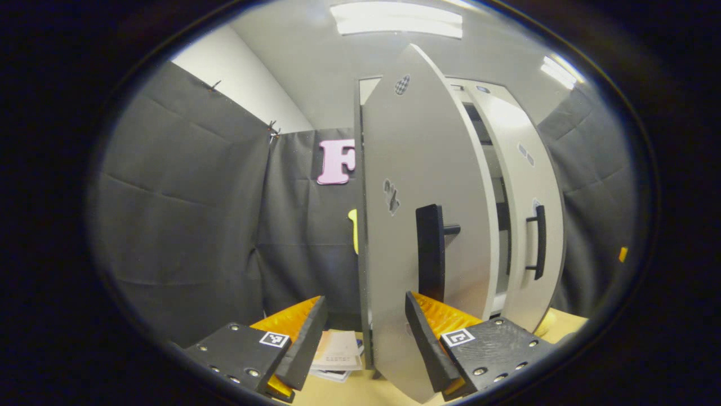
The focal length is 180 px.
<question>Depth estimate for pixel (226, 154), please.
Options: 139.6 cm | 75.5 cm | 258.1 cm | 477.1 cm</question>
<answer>75.5 cm</answer>
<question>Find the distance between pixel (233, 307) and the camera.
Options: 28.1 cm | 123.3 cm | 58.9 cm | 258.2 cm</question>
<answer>58.9 cm</answer>
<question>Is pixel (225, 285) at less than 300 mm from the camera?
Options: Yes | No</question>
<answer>No</answer>
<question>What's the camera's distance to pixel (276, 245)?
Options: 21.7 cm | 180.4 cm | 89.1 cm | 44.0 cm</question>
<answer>89.1 cm</answer>
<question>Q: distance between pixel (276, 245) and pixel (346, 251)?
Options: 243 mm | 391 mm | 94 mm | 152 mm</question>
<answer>391 mm</answer>
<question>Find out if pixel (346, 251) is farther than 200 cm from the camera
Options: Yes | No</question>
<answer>No</answer>
